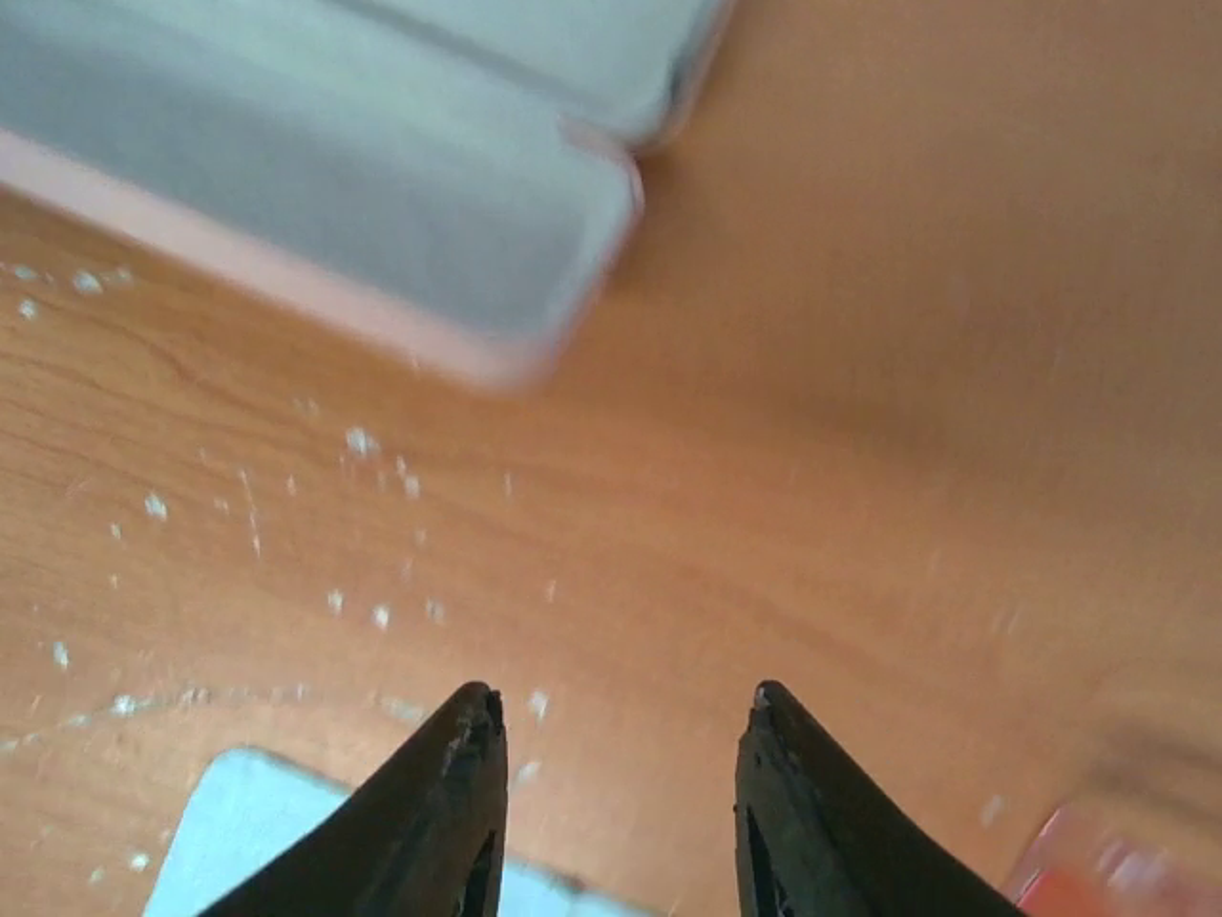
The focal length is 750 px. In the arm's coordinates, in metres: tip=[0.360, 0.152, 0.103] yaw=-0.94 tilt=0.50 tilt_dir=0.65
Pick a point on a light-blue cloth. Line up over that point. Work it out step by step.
Light-blue cloth: at (252, 803)
Spot straight below the gripper: (628, 590)
Gap right in the picture ≈ -0.097 m
Gap up in the picture ≈ -0.054 m
Picture right, in the arm's axes = (cos(yaw), sin(yaw)) = (cos(-0.94), sin(-0.94)) = (0.590, -0.808)
Picture up, in the arm's axes = (-sin(yaw), cos(yaw)) = (0.808, 0.590)
Move = gap right · picture right + gap up · picture up = -0.097 · (0.590, -0.808) + (-0.054) · (0.808, 0.590) = (-0.101, 0.047) m
Target = tip + move = (0.360, 0.152) + (-0.101, 0.047) = (0.259, 0.199) m
Length of the move = √((-0.101)² + 0.047²) = 0.111 m
Lined up to begin with (within 0.02 m)? 0.111 ≥ 0.02, so no
